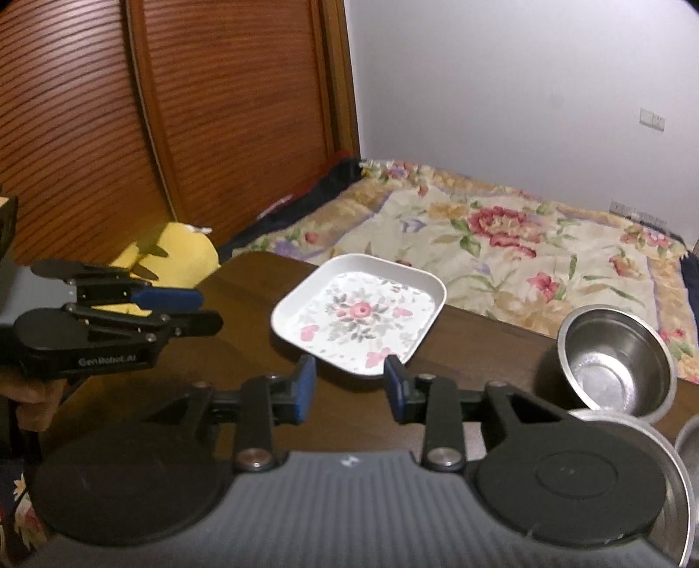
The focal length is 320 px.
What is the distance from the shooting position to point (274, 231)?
96.1 centimetres

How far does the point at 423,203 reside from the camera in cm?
115.1

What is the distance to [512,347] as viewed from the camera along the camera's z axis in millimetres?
283

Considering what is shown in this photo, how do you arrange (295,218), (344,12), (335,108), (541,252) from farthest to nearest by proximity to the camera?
(344,12), (335,108), (295,218), (541,252)

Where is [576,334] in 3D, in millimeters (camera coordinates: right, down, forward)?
(207, 43, 242)

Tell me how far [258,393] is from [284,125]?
1.143m

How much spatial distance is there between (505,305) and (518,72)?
61.60 inches

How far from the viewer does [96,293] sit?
17.9 centimetres

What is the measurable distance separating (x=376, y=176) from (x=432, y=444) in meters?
1.297

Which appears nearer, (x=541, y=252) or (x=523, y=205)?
(x=541, y=252)

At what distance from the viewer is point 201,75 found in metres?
0.697

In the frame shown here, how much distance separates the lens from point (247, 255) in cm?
47.0

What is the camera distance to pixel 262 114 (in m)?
0.940

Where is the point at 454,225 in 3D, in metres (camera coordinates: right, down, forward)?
(0.338, -0.200, 1.011)

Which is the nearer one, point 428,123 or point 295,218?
point 295,218

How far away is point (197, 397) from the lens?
0.080 meters

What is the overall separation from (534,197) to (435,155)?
3.460 ft

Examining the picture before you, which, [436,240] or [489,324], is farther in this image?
[436,240]

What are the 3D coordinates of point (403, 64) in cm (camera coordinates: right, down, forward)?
(34.2, -145.4, 174.1)

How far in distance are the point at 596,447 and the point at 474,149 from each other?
215.4 cm

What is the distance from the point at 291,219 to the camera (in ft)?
3.357

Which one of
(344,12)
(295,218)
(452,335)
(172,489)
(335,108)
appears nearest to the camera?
(172,489)

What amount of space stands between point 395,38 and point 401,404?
2.284 meters
